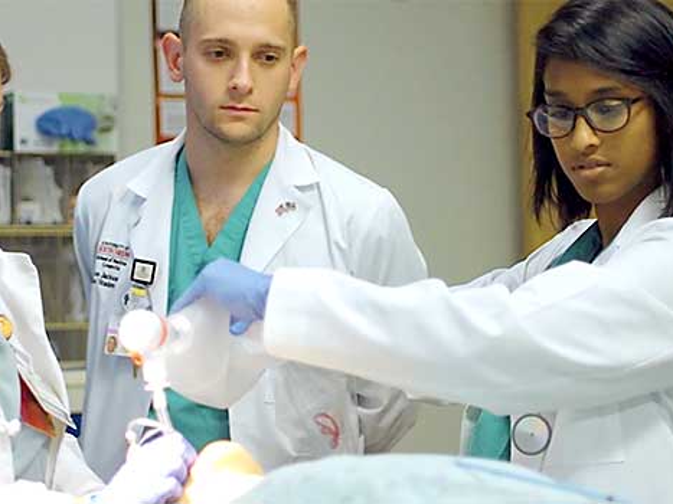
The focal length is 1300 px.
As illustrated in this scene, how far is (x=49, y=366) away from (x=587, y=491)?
89 cm

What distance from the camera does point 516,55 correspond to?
443cm

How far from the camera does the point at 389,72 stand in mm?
4272

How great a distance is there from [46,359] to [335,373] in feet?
2.10

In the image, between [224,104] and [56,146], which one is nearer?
[224,104]

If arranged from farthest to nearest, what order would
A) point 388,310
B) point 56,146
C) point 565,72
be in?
1. point 56,146
2. point 565,72
3. point 388,310

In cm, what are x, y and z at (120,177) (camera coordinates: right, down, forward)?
(-42, -14, 249)

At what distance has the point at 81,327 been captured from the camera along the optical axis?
12.1ft

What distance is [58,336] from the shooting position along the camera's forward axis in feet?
12.5

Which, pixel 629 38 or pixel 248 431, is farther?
pixel 248 431

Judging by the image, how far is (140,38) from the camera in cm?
391

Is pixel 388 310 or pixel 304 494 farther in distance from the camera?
pixel 388 310

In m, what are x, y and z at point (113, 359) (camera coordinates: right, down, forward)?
(-0.40, 0.19, 2.34)

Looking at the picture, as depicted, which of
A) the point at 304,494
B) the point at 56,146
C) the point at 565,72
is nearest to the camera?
the point at 304,494

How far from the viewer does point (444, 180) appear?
4.37 m

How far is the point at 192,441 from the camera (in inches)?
87.0

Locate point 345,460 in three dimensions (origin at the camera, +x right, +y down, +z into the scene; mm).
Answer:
(7, 176, 1103)

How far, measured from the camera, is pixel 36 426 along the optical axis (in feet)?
5.55

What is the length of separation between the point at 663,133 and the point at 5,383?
0.93m

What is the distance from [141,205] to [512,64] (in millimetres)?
2327

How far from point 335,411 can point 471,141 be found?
2271mm

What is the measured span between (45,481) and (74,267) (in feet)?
6.87

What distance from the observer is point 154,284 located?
7.54 feet
